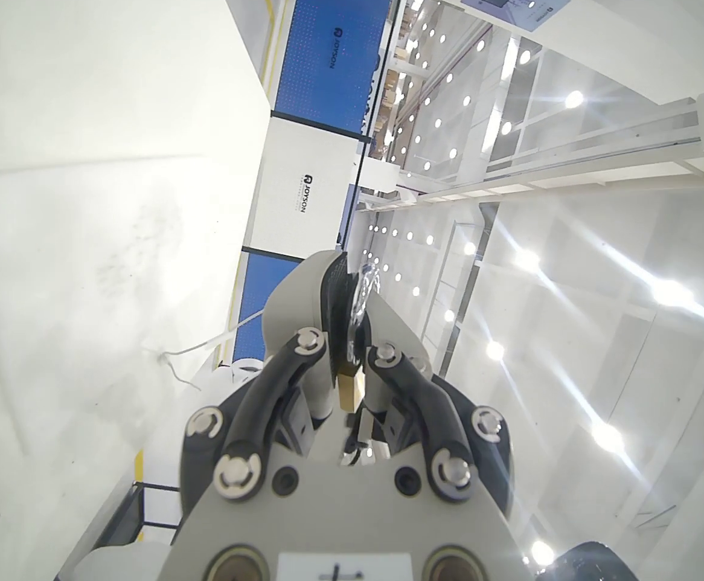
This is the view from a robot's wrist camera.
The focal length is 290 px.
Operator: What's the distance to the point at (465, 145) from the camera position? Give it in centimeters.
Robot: The depth is 593.3 cm.
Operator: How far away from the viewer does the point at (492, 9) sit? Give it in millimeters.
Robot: Around 2457 mm.
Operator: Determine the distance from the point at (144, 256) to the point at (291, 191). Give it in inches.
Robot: roughly 118.7 in
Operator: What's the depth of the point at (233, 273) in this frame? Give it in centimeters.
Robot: Roughly 69.8 cm.
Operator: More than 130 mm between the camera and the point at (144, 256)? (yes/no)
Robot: yes
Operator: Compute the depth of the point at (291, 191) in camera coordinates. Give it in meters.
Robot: Maybe 3.081 m.
